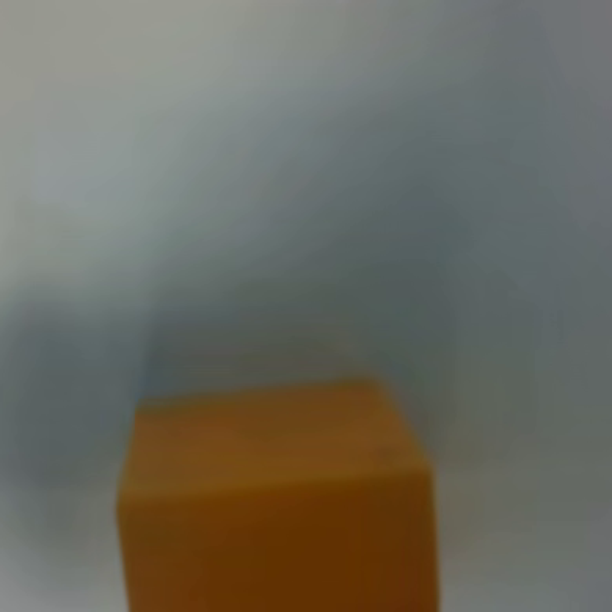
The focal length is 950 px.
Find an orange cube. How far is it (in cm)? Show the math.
Location: (278, 565)
Edge pixels: (126, 580), (436, 563)
Apparent size = sqrt((436 - 126)**2 + (580 - 563)**2) = 310 px
Actual size ~ 3.9 cm
Depth = focal length * actual size / apparent size = 950 * 3.9 / 310 = 12.0 cm
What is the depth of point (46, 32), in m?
0.145
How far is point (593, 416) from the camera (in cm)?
16.1
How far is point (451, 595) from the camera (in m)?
0.167
